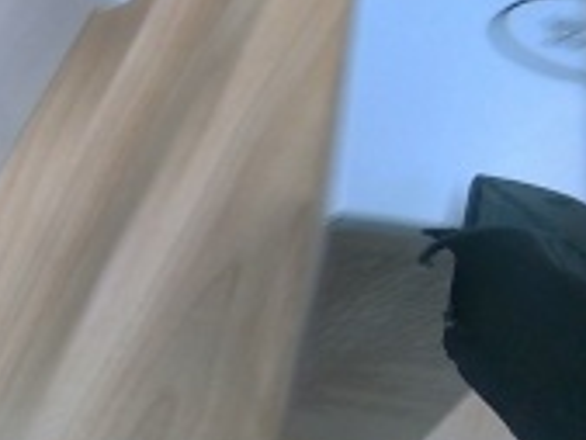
Could you tell me how far apart the spot at column 455, row 46 and the box at column 462, row 122 really are (centimetres)? Around 1.7 centimetres, point to point.
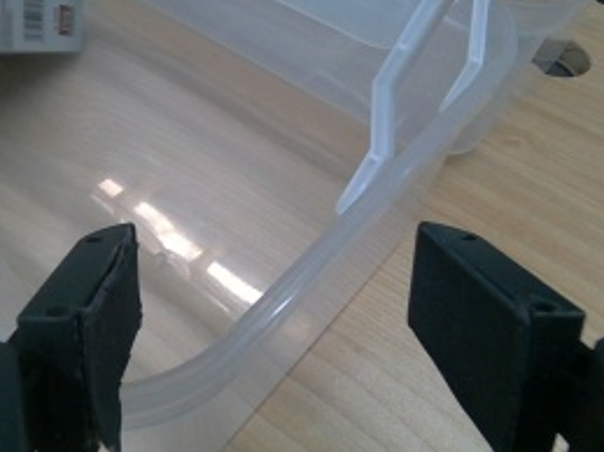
Could you tell me how far apart the spot at column 194, row 73 and the spot at column 80, row 8 really are (centimetres)? Around 8.0 centimetres, point to point.
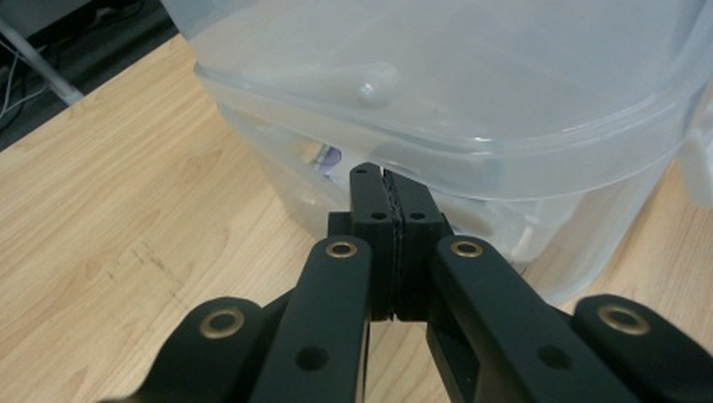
Could you tell me how far apart the spot at column 197, row 370 and the spot at column 580, row 237 really are (centimetres)? Around 23.4 centimetres, point to point.
